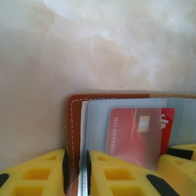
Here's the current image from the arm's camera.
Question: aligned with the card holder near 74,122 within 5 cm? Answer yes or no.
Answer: Yes.

